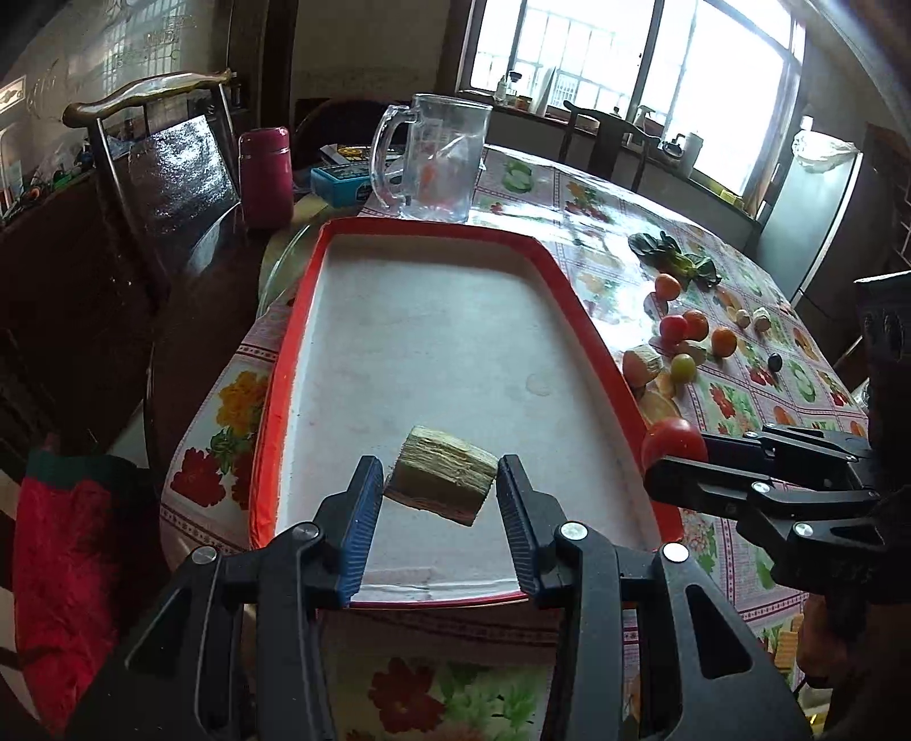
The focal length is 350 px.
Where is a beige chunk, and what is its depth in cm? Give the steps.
Position in the image: (442, 482)
Edges: (397, 458), (487, 494)
Size in pixels = √((487 - 397)² + (494 - 458)²) = 97 px
Actual size ≈ 3.2 cm
Distance from the camera = focal length · actual size / size in pixels = 350 · 3.2 / 97 = 11.5 cm
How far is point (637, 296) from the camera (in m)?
0.353
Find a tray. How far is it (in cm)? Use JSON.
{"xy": [582, 321], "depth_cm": 25.3}
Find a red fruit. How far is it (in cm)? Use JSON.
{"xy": [673, 442], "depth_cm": 11.5}
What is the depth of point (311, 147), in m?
1.454
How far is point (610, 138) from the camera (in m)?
1.140
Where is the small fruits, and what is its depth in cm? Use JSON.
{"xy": [697, 324], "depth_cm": 29.6}
